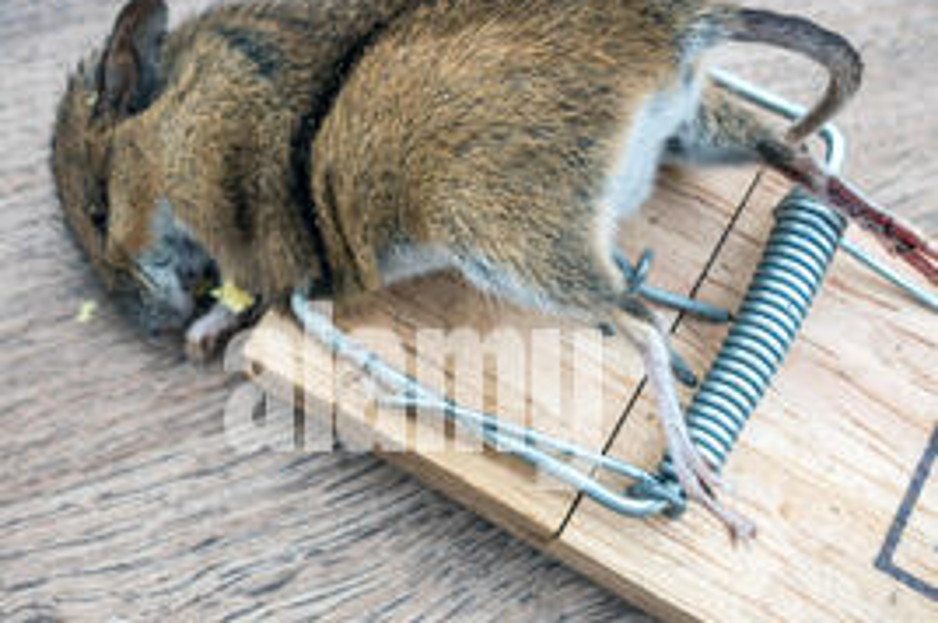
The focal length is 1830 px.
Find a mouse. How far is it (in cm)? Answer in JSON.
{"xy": [418, 145], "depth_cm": 17.0}
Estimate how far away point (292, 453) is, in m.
0.19
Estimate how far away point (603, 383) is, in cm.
18.4
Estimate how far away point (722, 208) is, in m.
0.19
